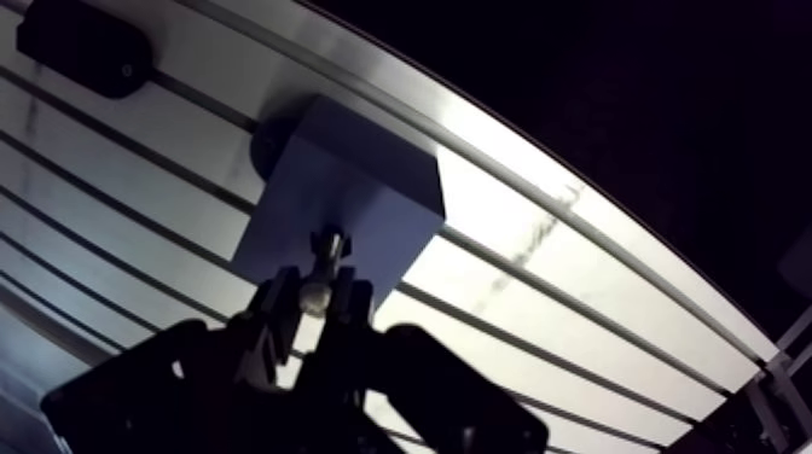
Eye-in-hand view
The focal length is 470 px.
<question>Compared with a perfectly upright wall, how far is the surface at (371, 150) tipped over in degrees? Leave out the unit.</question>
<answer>1</answer>
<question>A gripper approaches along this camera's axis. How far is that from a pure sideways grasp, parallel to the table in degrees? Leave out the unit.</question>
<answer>60</answer>
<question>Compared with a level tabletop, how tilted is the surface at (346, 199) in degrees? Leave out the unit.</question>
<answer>1</answer>
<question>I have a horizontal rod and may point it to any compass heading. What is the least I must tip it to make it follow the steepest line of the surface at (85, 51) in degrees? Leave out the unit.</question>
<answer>5</answer>
